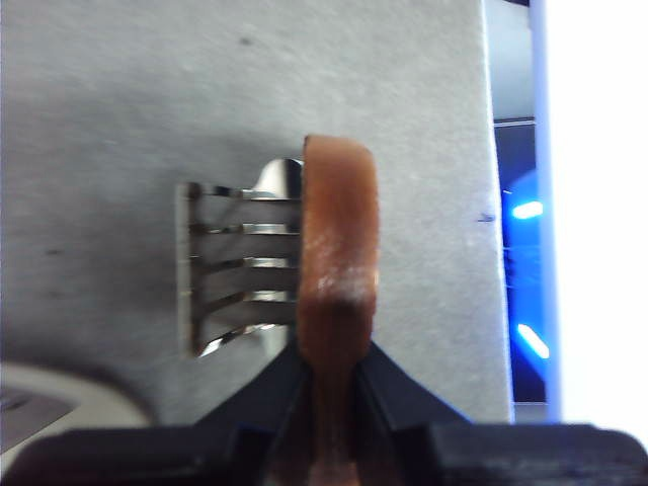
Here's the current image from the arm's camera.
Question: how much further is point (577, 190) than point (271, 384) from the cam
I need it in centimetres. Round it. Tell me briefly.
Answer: 15 centimeters, approximately.

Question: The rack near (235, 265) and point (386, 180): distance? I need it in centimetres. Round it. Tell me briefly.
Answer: Looks like 10 centimeters.

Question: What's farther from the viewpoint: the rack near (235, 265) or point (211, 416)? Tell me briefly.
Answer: The rack near (235, 265), I'd say.

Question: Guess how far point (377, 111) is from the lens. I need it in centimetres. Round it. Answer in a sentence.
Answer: Its depth is about 25 centimeters.

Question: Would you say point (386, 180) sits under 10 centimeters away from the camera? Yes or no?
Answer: No

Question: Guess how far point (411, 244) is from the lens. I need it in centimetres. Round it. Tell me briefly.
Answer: Close to 25 centimeters.

